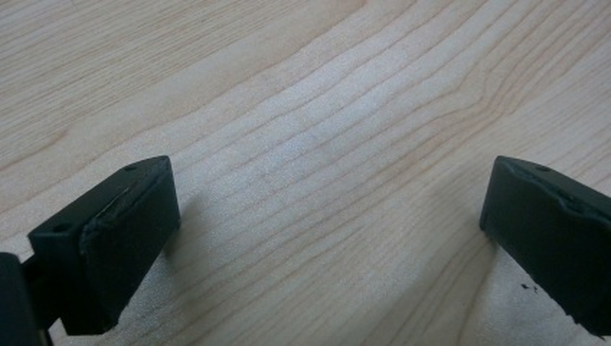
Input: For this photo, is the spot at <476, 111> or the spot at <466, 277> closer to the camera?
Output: The spot at <466, 277>
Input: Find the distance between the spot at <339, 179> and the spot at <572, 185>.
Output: Approx. 5.9 cm
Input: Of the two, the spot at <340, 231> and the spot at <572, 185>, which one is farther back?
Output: The spot at <340, 231>
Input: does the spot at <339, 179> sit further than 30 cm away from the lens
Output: No
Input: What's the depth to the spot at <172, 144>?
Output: Approx. 10.8 cm
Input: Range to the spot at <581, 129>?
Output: Approx. 11.1 cm
